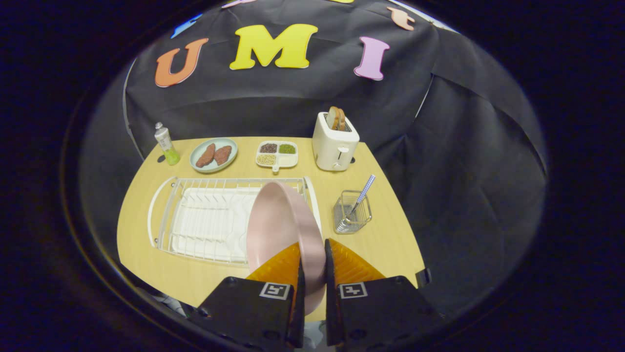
Is it the pink plate at x=278, y=225 or point x=336, y=237 that's farther from the camera? Answer in a sentence. The more distant is point x=336, y=237.
What is the Euclidean distance between the blue-handled spoon at x=362, y=193 and the wooden table at x=385, y=239? (in centimeters) Answer in a sentence. I get 19.3 centimeters.
Depth reading at the blue-handled spoon at x=362, y=193? (in centimeters) Tell me briefly. 37.7 centimeters.
Please tell me the depth of the wooden table at x=385, y=239 as seen from the camera. (in centimeters) Tell me briefly. 40.7 centimeters from the camera.
Depth check: which is nearer the camera, the white dish rack at x=205, y=219 or point x=374, y=198? Tell me briefly. Should be the white dish rack at x=205, y=219.
Measure how much further back point x=381, y=115 is relative to point x=305, y=232. (in centimeters) Tell me briefly. Just about 62.2 centimeters.
how far between the pink plate at x=278, y=225 and the white dish rack at x=205, y=219
(in centimeters) Tell me briefly. Roughly 28.8 centimeters in a straight line.
How far from the camera would you say point x=337, y=124 is? (in centimeters) Tell me briefly. Approximately 50.9 centimeters.
